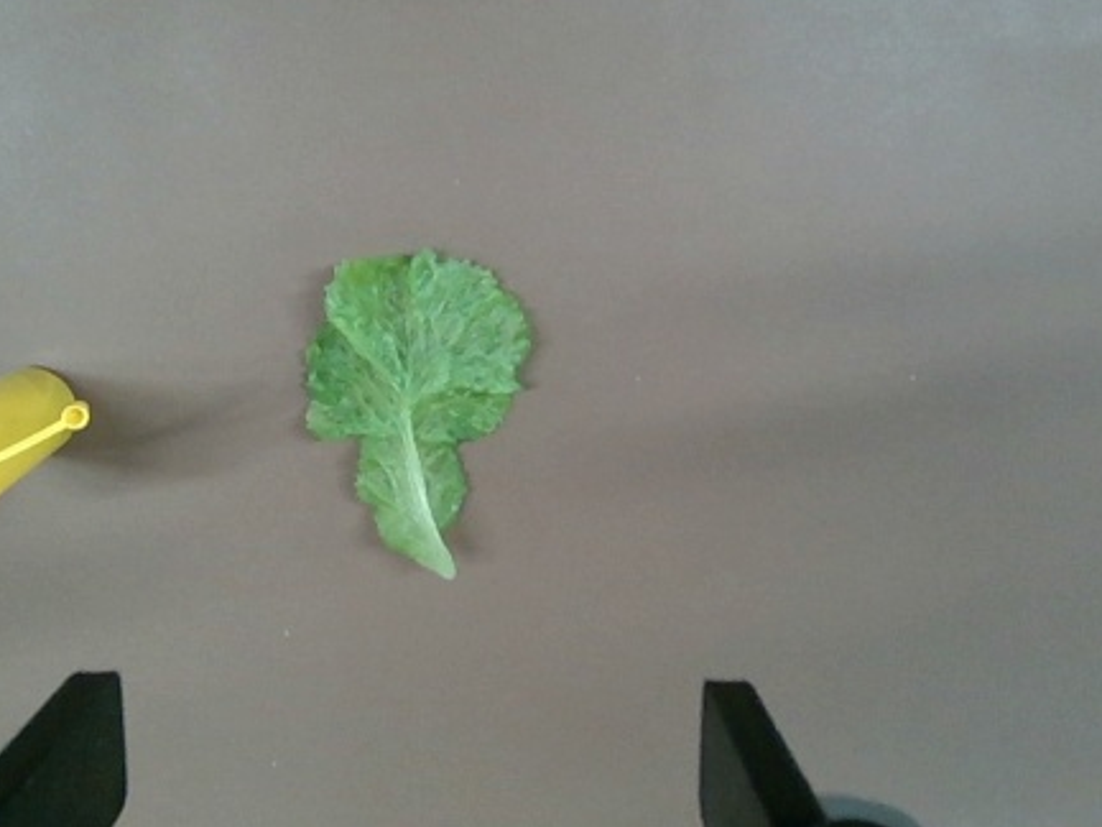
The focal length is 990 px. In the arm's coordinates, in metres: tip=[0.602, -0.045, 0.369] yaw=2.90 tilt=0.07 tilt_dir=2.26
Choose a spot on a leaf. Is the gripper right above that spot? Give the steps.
Leaf: at (414, 358)
Spot straight below the gripper: (422, 353)
Gap right in the image ~ -0.004 m
Gap up in the image ~ -0.003 m
Image right, in the arm's axes = (cos(yaw), sin(yaw)) = (cos(2.90), sin(2.90)) = (-0.971, 0.239)
Image up, in the arm's axes = (-sin(yaw), cos(yaw)) = (-0.239, -0.971)
Move = gap right * image right + gap up * image up = -0.004 * (-0.971, 0.239) + (-0.003) * (-0.239, -0.971) = (0.005, 0.002) m
Target = tip + move = (0.602, -0.045) + (0.005, 0.002) = (0.607, -0.043) m
Length of the move = sqrt(0.005**2 + 0.002**2) = 0.005 m
Lined up (within 0.02 m)? 0.005 < 0.02, so yes
